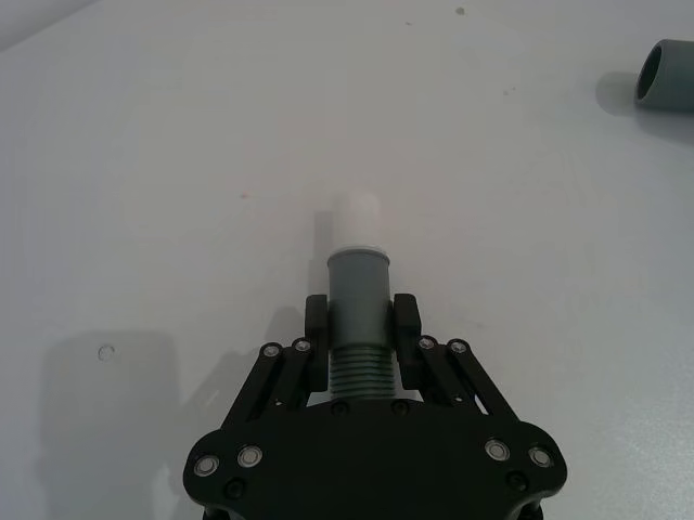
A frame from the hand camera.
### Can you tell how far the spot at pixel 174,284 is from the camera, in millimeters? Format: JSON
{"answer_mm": 151}

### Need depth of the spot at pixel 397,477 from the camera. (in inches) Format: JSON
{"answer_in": 3.5}

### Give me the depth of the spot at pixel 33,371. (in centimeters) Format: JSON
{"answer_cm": 13.8}

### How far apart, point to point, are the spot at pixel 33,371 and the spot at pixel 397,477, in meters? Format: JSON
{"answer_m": 0.124}

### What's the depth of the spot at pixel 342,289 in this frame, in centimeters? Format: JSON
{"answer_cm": 15.2}

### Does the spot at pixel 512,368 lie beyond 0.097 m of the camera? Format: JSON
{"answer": true}

